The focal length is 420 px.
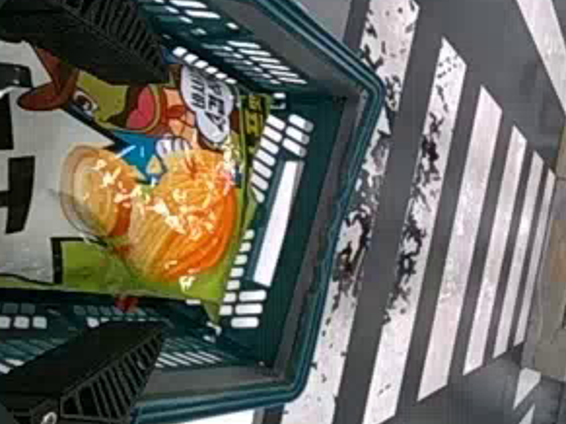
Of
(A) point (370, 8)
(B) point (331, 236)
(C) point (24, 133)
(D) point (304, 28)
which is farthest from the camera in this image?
(A) point (370, 8)

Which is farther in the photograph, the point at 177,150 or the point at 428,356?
the point at 428,356

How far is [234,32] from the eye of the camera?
229 millimetres

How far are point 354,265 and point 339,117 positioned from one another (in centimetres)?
176.5

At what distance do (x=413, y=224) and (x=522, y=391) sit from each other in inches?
196.73

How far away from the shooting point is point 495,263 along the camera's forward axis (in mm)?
3649

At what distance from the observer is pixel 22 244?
0.19 metres

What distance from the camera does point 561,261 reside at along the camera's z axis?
553.5cm

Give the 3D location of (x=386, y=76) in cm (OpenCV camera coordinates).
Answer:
(48.1, -63.1, 191.2)

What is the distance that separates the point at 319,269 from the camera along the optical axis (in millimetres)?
251

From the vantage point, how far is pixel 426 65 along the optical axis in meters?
2.15

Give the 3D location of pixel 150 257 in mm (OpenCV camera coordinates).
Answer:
(-65, 23, 217)

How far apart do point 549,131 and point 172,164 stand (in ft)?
17.45

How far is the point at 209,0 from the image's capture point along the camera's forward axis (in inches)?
8.01

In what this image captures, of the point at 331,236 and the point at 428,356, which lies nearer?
the point at 331,236

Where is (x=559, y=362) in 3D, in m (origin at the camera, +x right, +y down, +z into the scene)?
(3.577, 1.965, 5.145)

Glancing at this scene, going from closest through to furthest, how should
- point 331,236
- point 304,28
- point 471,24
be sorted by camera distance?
point 304,28, point 331,236, point 471,24

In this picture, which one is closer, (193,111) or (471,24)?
(193,111)

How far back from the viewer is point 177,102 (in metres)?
0.22

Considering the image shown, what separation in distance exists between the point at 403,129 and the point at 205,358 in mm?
2020

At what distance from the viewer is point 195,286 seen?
0.24 metres

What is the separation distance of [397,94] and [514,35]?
1817 mm

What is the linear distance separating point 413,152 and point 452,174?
55.6 cm
